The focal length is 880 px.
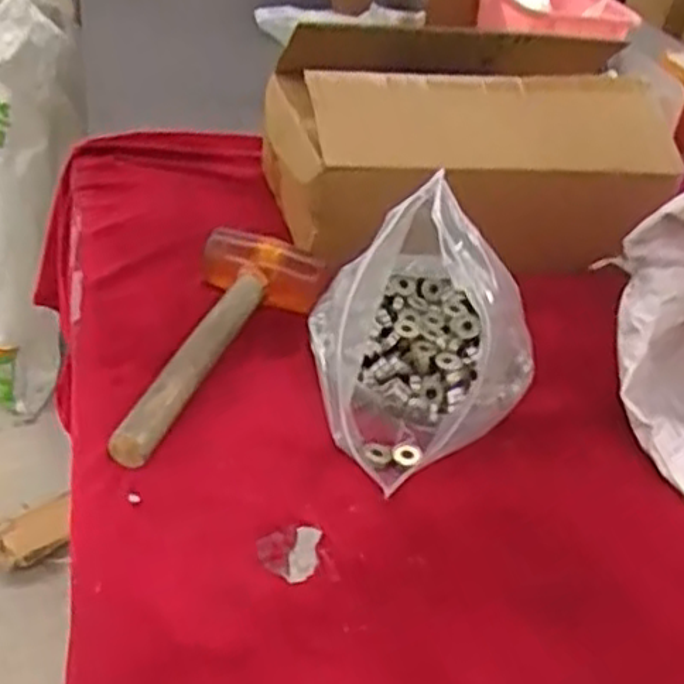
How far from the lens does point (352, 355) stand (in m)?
0.68

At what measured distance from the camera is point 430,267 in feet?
2.52

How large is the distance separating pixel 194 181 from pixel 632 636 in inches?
26.52

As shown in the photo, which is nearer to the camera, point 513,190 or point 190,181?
point 513,190

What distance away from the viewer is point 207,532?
549 millimetres

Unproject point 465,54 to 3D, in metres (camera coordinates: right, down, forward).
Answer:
(0.129, -0.301, 0.951)

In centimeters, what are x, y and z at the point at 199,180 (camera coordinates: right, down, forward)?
(-16.2, -18.4, 100.5)

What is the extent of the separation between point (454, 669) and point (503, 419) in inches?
8.64

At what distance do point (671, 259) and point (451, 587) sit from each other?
32.8cm

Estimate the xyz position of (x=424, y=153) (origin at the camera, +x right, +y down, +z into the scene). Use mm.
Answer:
(81, -186, 888)

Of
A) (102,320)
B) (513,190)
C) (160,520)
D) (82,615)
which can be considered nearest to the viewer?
(82,615)

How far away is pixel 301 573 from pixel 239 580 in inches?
1.66

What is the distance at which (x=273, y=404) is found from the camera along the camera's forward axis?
2.176 ft

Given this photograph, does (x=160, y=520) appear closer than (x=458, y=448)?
Yes

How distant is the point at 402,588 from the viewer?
1.786ft

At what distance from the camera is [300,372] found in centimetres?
68.7

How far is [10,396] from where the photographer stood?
169.5 cm

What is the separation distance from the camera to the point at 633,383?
0.71m

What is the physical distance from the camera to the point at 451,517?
0.59 metres

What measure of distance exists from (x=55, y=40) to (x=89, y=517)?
40.59 inches

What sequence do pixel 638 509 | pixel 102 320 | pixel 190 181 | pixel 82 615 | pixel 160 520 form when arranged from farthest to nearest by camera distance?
pixel 190 181, pixel 102 320, pixel 638 509, pixel 160 520, pixel 82 615

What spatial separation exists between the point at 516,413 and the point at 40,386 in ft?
4.26

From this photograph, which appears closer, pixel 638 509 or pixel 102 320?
pixel 638 509
